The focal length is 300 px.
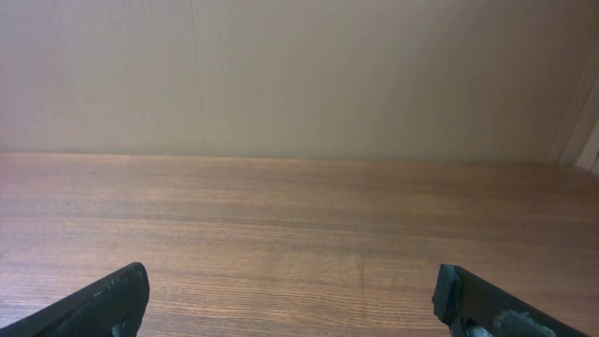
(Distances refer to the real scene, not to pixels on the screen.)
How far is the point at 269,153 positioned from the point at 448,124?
370 mm

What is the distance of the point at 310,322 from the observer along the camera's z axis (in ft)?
0.947

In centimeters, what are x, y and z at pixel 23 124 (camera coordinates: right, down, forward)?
(-59.2, -9.3, 65.3)

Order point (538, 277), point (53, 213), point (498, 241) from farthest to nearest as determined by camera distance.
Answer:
point (53, 213) > point (498, 241) > point (538, 277)

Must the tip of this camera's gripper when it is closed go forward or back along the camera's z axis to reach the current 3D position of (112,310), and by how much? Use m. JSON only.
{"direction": "back", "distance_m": 0.019}

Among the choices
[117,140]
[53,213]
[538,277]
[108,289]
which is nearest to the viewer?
[108,289]

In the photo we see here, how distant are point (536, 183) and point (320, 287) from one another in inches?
18.39

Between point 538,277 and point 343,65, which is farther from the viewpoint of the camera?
point 343,65

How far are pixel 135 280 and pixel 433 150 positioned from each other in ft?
2.087

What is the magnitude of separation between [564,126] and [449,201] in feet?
1.071

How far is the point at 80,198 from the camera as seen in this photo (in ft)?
1.614

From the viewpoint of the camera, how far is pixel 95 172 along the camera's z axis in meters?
0.577

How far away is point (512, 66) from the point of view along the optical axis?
55.0 centimetres

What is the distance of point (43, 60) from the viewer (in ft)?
1.941

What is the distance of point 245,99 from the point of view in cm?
60.6

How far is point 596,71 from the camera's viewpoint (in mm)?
542

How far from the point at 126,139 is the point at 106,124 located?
0.165 ft

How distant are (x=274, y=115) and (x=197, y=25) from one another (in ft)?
0.707

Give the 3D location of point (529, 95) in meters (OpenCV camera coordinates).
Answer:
(0.441, -0.136, 0.568)

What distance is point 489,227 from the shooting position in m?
0.425

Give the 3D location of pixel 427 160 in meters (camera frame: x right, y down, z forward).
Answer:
(0.271, -0.015, 0.627)

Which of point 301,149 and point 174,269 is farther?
point 301,149

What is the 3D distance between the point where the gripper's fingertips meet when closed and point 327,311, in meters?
0.234

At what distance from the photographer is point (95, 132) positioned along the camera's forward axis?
0.652 metres

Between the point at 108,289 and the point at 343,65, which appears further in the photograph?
the point at 343,65

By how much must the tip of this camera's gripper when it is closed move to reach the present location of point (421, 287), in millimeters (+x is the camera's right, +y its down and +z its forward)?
(136, 95, 231)

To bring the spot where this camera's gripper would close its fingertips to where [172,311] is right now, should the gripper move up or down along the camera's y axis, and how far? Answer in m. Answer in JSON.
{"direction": "down", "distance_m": 0.108}
